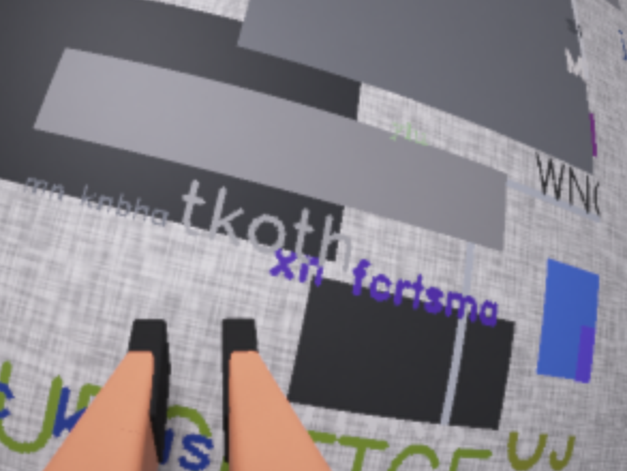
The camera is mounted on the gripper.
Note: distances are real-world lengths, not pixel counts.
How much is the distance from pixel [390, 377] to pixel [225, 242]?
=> 78 millimeters
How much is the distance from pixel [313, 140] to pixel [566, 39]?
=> 181 millimeters
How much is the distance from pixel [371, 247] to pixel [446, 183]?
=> 45 millimeters
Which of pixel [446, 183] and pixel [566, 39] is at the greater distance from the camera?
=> Pixel [566, 39]
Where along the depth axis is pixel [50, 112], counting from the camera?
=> 157 millimeters
